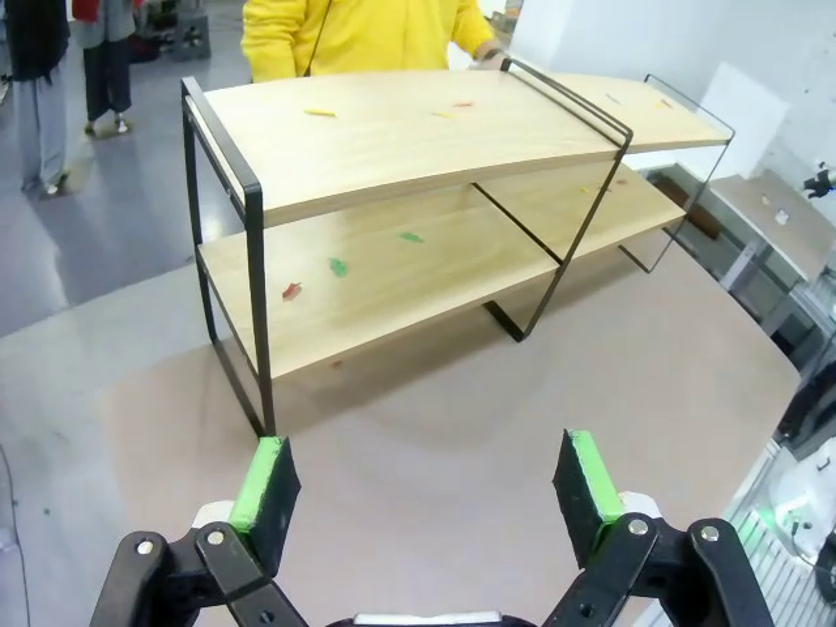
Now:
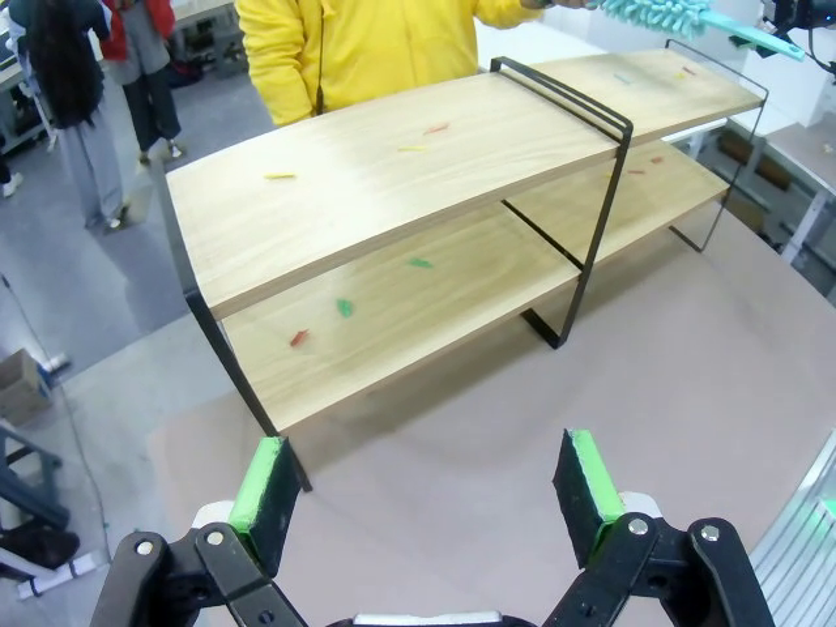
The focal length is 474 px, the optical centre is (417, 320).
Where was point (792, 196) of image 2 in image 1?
[721, 245]
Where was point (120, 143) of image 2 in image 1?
[71, 107]
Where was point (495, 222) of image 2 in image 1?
[480, 212]
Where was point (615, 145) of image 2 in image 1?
[616, 148]
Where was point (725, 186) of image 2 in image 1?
[682, 213]
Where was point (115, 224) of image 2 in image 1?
[52, 190]
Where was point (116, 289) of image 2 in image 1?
[46, 257]
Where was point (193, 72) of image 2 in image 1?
[150, 50]
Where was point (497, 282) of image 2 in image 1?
[484, 264]
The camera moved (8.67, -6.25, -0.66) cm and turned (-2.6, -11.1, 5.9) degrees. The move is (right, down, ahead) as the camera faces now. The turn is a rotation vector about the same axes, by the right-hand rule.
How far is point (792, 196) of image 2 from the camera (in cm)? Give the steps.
In image 1: (721, 245)
Lens distortion: too large to triangulate
Depth by eye ~ 218.2 cm
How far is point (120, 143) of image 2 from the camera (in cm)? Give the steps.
In image 1: (71, 107)
Lens distortion: too large to triangulate
Depth by eye ~ 286.5 cm
